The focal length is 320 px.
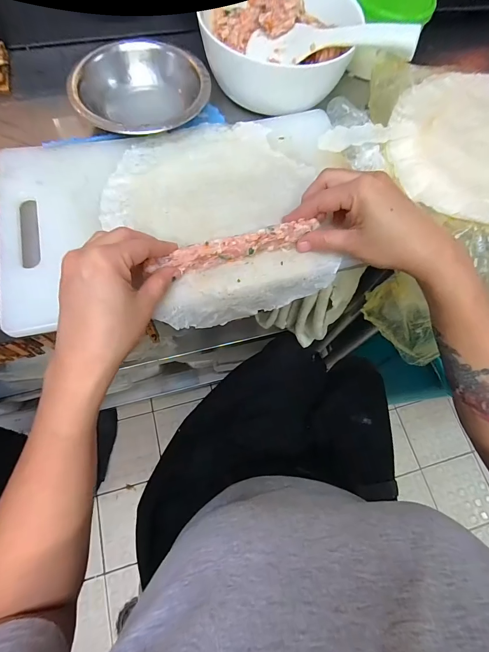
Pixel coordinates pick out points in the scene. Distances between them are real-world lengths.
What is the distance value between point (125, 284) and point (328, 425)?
0.453m

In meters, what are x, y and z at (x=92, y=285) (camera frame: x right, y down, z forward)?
(-0.107, -0.029, 0.226)

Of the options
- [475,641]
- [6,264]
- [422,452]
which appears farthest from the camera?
[422,452]

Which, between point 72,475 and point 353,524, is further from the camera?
point 72,475

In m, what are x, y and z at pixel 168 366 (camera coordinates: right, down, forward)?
(-0.226, 0.121, 0.957)

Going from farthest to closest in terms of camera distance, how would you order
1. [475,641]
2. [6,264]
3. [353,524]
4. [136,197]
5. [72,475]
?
[136,197] > [6,264] > [72,475] > [353,524] > [475,641]

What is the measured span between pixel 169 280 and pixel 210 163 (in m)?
0.156

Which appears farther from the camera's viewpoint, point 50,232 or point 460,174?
point 460,174

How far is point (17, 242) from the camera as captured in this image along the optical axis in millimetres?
306

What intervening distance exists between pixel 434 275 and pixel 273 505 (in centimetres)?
22.2

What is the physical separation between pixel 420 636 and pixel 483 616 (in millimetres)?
42

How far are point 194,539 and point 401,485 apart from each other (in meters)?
1.065

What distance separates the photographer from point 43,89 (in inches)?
16.41

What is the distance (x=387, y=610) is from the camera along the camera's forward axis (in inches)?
6.67

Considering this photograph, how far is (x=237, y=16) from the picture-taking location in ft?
1.281

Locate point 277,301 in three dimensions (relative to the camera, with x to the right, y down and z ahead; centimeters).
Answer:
(3.3, -2.5, 32.7)

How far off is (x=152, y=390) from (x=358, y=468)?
2.139 feet

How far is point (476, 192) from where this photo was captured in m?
0.342

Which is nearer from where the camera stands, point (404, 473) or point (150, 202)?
point (150, 202)

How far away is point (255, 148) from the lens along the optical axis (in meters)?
0.365

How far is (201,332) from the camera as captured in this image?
697mm

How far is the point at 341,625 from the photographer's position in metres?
0.163

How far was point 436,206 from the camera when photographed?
1.131ft
